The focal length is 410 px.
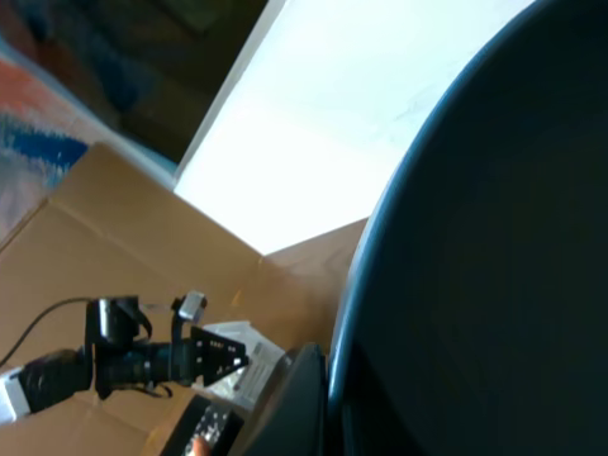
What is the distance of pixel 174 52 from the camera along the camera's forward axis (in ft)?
3.265

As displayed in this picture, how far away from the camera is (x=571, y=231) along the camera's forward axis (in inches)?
4.93

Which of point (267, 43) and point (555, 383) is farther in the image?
point (267, 43)

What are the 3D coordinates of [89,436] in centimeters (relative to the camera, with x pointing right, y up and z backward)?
(-51.9, -50.5, -101.4)

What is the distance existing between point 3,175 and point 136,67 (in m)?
0.470

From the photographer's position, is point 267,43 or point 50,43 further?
point 50,43

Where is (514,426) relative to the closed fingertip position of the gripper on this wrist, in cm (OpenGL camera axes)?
(5.9, -2.5, -2.5)

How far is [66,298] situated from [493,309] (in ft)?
4.031

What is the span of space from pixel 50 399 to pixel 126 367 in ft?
0.296

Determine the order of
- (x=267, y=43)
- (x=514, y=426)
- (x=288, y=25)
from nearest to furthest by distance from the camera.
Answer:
1. (x=514, y=426)
2. (x=288, y=25)
3. (x=267, y=43)

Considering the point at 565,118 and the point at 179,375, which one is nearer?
the point at 565,118

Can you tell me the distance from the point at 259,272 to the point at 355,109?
76.3cm

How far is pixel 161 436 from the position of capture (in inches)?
40.03

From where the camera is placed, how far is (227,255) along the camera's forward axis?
52.12 inches

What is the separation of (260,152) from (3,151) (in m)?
0.808

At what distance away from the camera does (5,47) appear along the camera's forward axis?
47.79 inches

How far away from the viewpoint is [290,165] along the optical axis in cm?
81.1

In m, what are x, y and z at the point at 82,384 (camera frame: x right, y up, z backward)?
(-0.284, -0.201, -0.540)

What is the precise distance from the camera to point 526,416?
121mm

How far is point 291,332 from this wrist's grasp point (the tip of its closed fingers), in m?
0.712

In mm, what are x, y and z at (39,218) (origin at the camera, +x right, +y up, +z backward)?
(-719, 26, -1146)

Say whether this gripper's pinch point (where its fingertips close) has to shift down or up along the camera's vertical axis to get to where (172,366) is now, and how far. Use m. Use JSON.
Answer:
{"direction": "down", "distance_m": 0.149}

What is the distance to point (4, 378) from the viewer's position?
0.513 m

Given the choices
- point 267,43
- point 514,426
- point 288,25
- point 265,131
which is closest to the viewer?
point 514,426

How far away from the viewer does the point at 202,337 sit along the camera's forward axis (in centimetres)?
55.9

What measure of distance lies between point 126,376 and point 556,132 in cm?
59.0

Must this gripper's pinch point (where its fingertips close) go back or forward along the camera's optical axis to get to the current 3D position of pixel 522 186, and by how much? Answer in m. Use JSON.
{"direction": "forward", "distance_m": 0.025}
